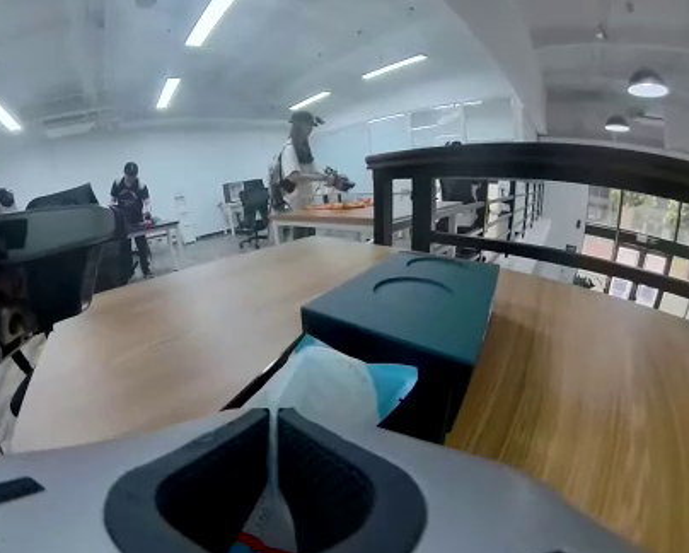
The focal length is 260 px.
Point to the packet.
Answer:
[331, 386]

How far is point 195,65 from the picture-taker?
11.006 feet

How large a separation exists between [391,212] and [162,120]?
594.4 cm

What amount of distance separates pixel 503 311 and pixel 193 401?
0.43 metres

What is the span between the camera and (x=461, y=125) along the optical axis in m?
4.57

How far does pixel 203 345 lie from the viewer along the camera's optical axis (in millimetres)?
288

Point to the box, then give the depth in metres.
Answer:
(408, 309), 0.242 metres

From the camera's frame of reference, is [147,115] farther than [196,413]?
Yes

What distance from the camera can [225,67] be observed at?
12.304 ft

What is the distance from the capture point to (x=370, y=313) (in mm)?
235

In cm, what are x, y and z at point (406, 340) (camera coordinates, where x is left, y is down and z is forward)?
(-4.8, 4.8, 19.6)

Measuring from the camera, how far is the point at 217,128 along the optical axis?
5044 mm

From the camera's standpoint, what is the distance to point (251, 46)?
3429 mm

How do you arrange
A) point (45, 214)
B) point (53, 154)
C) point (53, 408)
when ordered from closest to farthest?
point (45, 214) → point (53, 408) → point (53, 154)

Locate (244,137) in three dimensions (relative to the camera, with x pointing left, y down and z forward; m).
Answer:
(2.290, -3.462, 5.552)

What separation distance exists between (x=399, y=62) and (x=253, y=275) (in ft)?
15.58

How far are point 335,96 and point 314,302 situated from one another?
22.607 feet

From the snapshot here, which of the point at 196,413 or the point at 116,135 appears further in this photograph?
the point at 116,135

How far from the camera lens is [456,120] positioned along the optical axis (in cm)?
458.3
